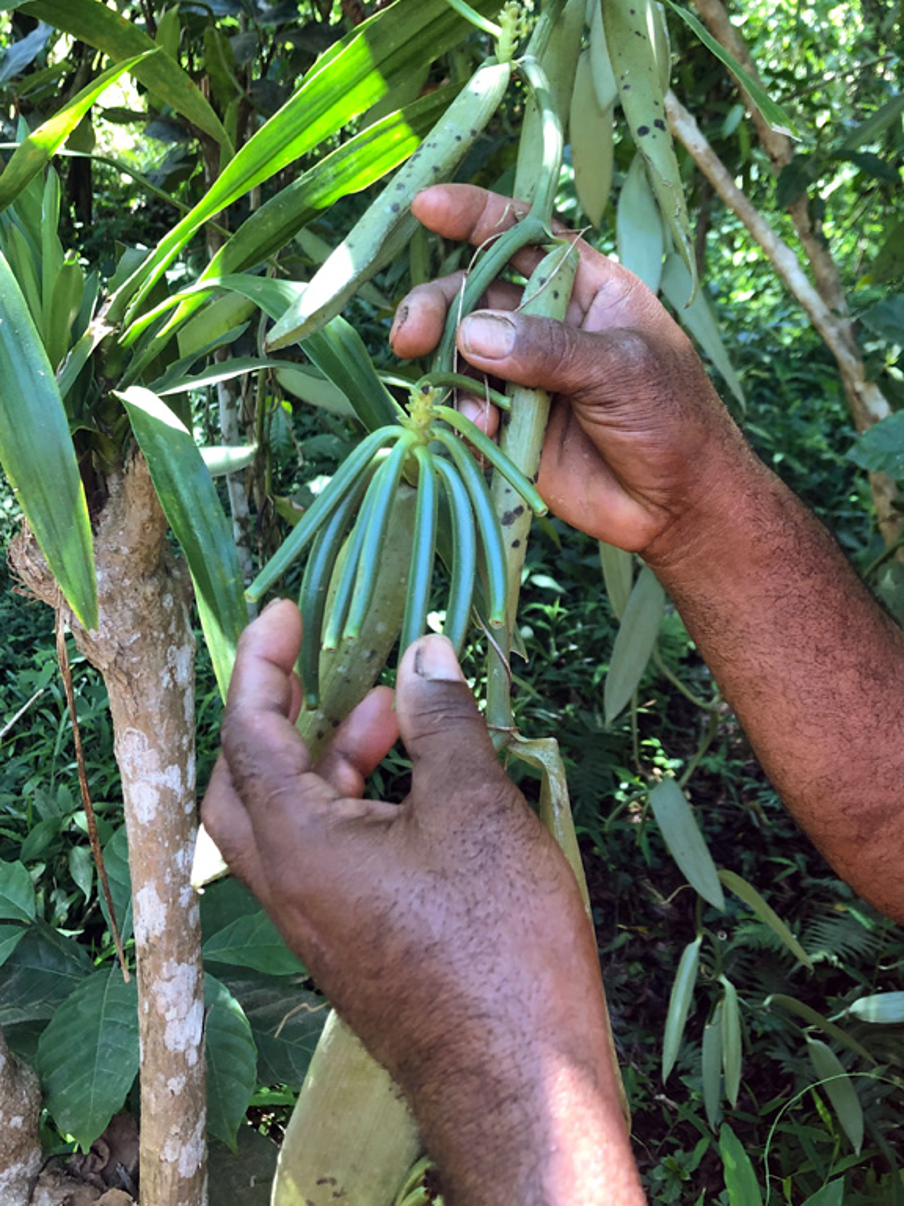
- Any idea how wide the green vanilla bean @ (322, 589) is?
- approx. 11 millimeters
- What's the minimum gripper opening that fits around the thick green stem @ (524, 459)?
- approx. 18 millimeters
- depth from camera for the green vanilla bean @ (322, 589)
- approx. 596 millimeters
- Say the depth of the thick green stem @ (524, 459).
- approx. 651 millimeters
